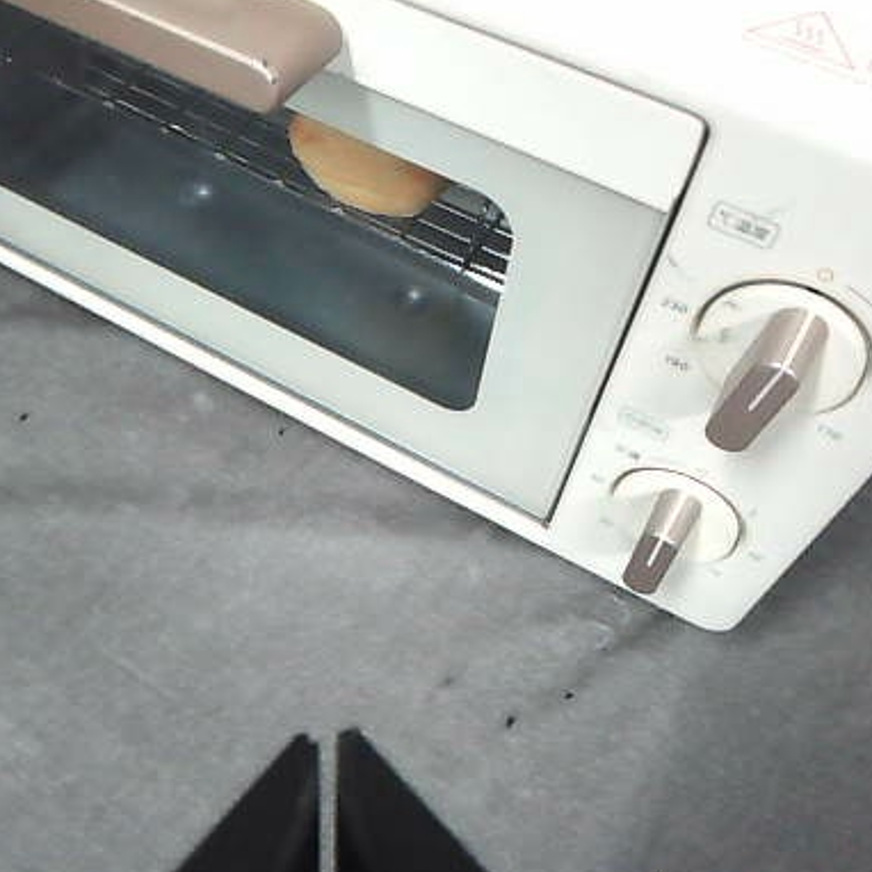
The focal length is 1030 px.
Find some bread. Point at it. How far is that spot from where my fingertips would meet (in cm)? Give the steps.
Where the fingertips would meet: pixel (329, 766), depth: about 12.3 cm
Bread: pixel (366, 179), depth: about 29.1 cm
Forward = object depth - fingertip depth = 29.1 - 12.3 = 16.8 cm
Right of the fingertips: about 1.2 cm
Down from the fingertips: about -12.6 cm
Distance = sqrt(forward^2 + right^2 + down^2) = sqrt(16.8^2 + 1.2^2 + (-12.6)^2) = 21.0 cm
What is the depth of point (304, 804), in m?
0.102
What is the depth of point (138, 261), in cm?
36.9
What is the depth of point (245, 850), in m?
0.091
